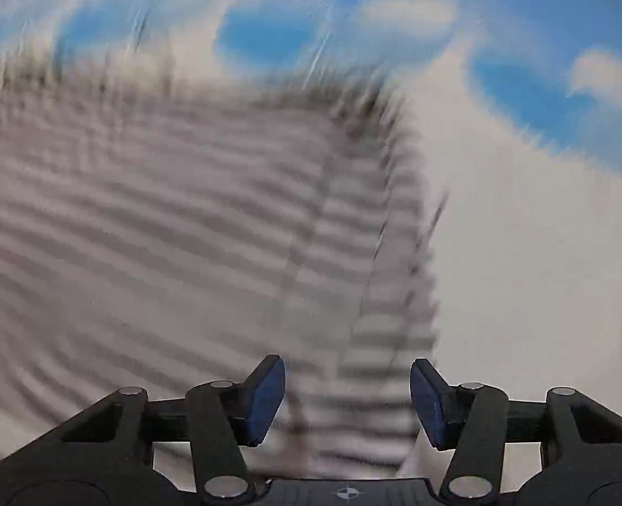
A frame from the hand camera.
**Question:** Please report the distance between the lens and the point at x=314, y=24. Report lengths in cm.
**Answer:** 46.5

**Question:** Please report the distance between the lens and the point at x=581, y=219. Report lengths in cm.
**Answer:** 30.0

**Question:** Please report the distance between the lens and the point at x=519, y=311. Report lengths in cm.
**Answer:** 25.8

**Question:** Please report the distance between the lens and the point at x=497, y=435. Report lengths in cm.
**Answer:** 6.9

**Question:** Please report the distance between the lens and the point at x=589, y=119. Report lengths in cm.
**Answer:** 37.7

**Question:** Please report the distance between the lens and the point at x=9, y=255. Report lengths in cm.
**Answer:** 27.9

